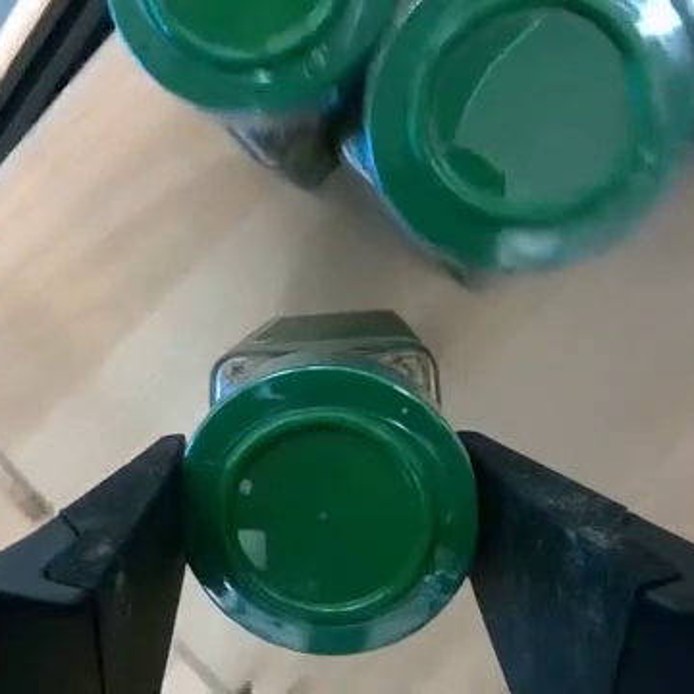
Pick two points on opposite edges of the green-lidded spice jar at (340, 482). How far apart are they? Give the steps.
Actual span ≈ 4.0 cm
Endpoints: (186, 482), (475, 482)
Span in the image = 475 - 186 = 289 px
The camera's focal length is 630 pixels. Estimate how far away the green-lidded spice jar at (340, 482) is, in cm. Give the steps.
Depth = focal length × actual span / span in the image = 630 × 4.0 / 289 = 8.7 cm
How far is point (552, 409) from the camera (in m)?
0.239
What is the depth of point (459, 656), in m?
0.264
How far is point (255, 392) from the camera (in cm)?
8.6
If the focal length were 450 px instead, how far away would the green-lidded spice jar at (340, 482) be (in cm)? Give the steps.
Depth = focal length × actual span / span in the image = 450 × 4.0 / 289 = 6.2 cm
